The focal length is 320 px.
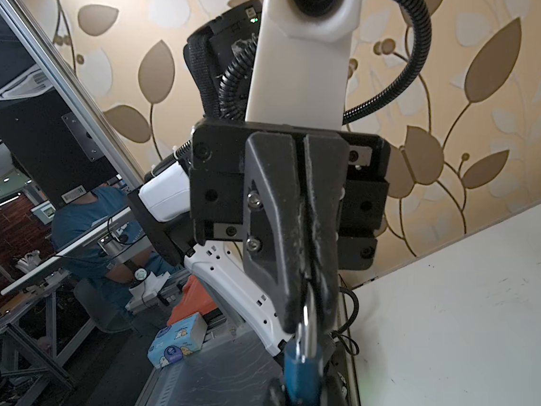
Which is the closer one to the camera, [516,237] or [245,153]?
[245,153]

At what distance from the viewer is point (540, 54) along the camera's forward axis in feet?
1.912

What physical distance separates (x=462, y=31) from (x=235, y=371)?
813mm

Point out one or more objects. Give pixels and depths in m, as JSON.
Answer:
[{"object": "blue padlock", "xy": [298, 380], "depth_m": 0.085}]

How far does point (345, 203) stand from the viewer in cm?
16.9

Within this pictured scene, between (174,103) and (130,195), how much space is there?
0.304m

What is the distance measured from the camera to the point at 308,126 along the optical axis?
162mm

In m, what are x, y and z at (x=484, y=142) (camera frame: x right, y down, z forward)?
(0.465, -0.123, 0.651)

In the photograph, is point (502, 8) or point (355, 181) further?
point (502, 8)

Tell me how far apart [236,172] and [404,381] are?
479 mm

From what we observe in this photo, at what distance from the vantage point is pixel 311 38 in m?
0.125

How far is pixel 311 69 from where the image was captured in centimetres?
14.6

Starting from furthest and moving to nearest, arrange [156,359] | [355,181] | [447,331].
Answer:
1. [156,359]
2. [447,331]
3. [355,181]

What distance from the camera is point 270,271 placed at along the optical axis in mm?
132

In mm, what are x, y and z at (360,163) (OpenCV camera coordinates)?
(50, -20, 170)

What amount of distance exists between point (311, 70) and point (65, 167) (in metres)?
0.843

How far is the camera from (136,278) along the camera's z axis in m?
1.398

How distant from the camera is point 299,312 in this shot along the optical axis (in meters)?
0.092
